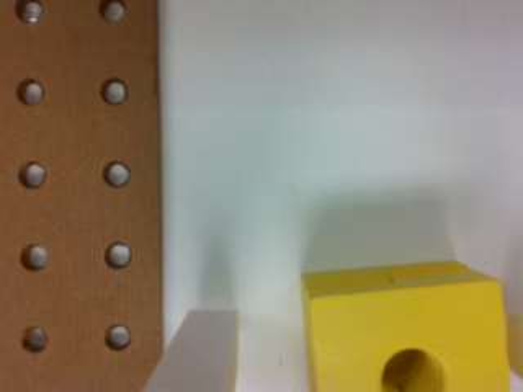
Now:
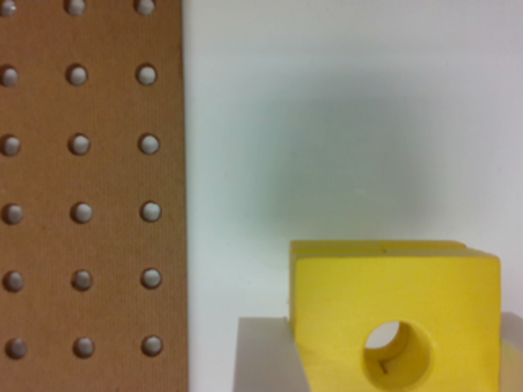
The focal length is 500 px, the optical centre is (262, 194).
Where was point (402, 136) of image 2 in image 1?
[420, 165]
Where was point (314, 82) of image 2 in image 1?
[315, 101]
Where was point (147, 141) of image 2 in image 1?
[115, 170]
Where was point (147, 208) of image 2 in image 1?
[115, 251]
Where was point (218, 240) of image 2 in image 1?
[199, 290]
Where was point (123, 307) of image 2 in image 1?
[84, 372]
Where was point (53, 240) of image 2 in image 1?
[0, 291]
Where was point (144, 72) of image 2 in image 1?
[112, 89]
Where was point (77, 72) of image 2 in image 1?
[32, 89]
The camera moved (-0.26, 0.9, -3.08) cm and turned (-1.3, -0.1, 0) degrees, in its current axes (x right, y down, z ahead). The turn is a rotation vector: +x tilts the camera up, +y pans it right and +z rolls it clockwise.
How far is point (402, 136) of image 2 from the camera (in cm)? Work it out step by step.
In image 1: (420, 165)
Lens distortion: small
Corrected for the turn = (420, 165) rotated by (1.3, 0.1, 0) degrees = (421, 154)
Parallax in x = 421 - 402 = 19 px
Pixels from centre = 421 - 262 = 159 px
Depth = (focal length * move right - pixels from centre * move ahead) / parallax = (500 * (-0.26) - 159 * (-3.08)) / 19 = (-130 - (-489.72)) / 19 = 359.72 / 19 = 18.9 cm
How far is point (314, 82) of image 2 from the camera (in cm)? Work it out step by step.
In image 1: (315, 101)
Lens distortion: small
Corrected for the turn = (315, 101) rotated by (1.3, 0.1, 0) degrees = (316, 89)
Parallax in y = 89 - 82 = 7 px, too small to triangulate
Depth: about 18.8 cm
